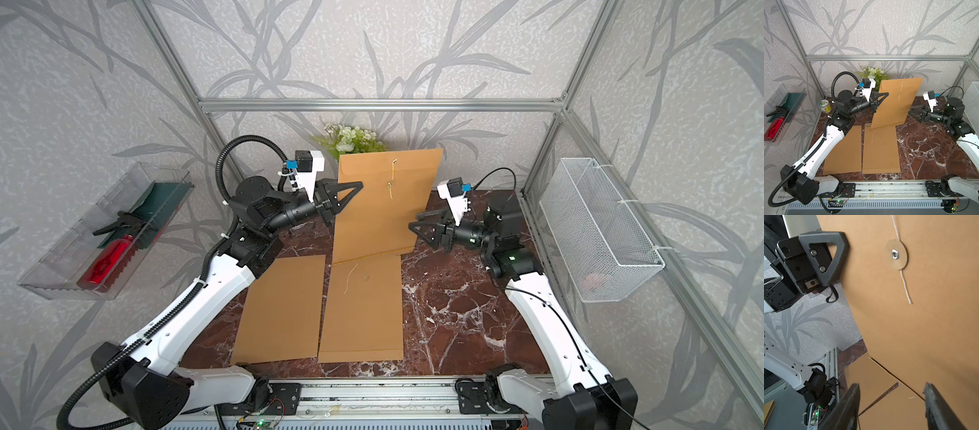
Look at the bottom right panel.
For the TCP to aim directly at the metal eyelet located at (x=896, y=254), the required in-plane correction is 0.004 meters to the right and 0.075 meters up.
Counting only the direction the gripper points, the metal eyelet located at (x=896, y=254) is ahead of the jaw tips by 0.059 meters.
